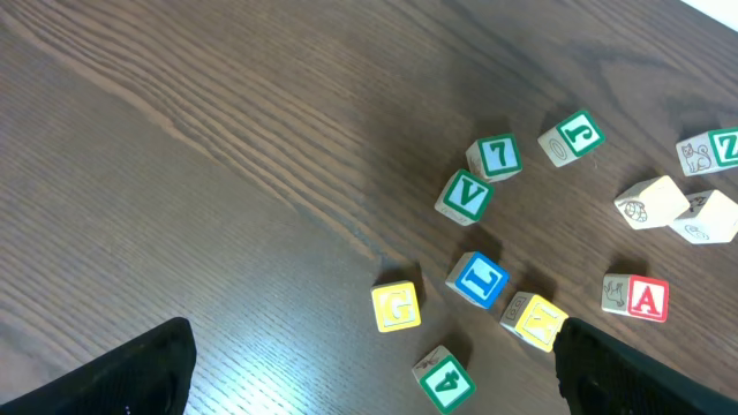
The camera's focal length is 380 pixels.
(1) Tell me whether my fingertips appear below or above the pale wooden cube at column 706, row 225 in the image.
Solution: below
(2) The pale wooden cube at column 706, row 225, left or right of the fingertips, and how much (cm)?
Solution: right by 25.3 cm
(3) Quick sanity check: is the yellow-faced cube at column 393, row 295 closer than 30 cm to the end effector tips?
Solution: yes
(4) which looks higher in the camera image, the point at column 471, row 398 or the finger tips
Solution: the finger tips
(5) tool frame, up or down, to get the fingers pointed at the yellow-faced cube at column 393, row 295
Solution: down
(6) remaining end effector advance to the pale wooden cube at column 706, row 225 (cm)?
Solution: 17.6 cm
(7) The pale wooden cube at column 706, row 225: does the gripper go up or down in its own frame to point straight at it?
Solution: down
